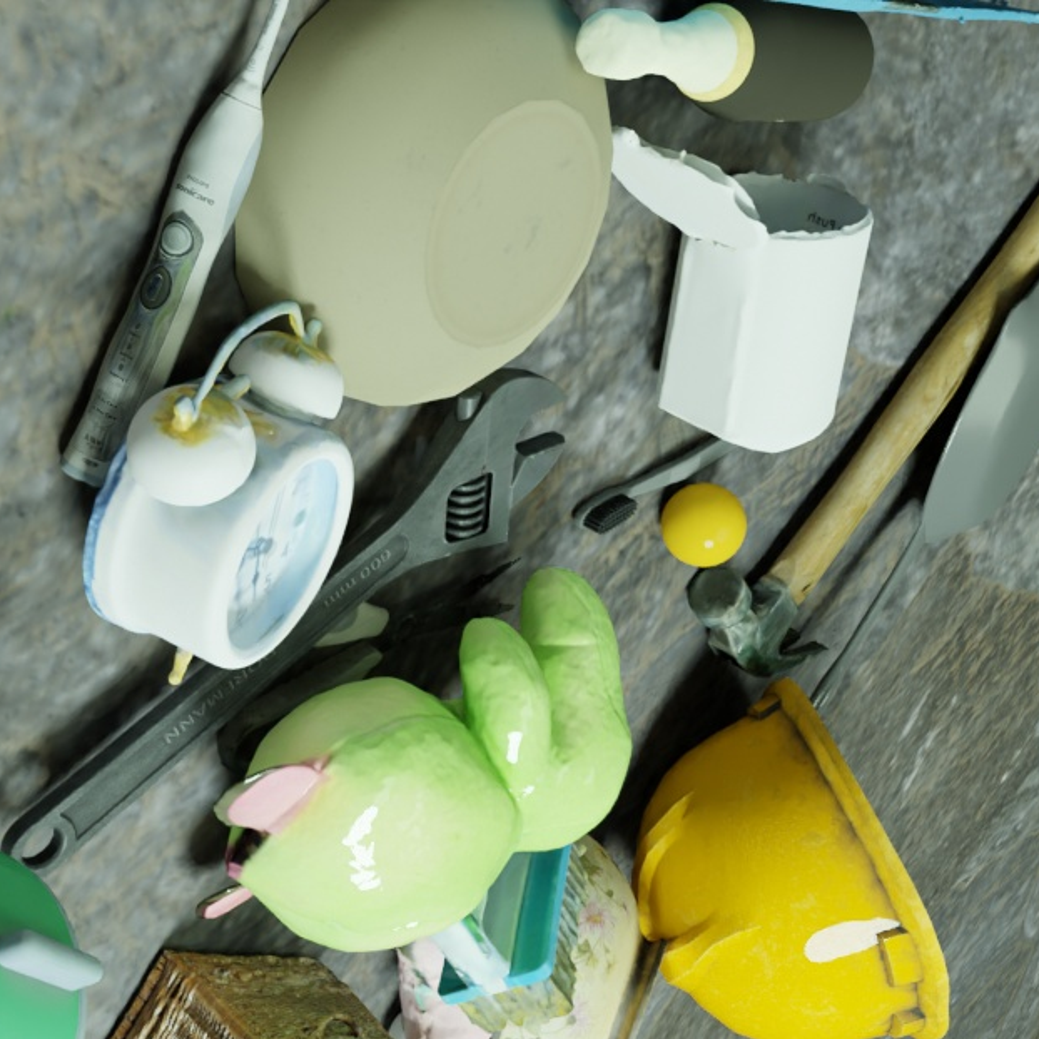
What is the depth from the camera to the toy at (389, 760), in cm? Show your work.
Edges: (200, 913), (622, 678)
Physical size across the line of sight ≈ 19.1 cm
Apparent size = √((622 - 200)² + (913 - 678)²) = 483 px
Focal length ≈ 1530 px
Distance = focal length × physical size / apparent size = 1530 × 19.1 / 483 = 60.5 cm
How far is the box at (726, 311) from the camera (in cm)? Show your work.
Edges: (618, 129), (815, 437)
Physical size across the line of sight ≈ 14.6 cm
Apparent size = √((815 - 618)² + (437 - 129)²) = 366 px
Distance = focal length × physical size / apparent size = 1530 × 14.6 / 366 = 61.0 cm
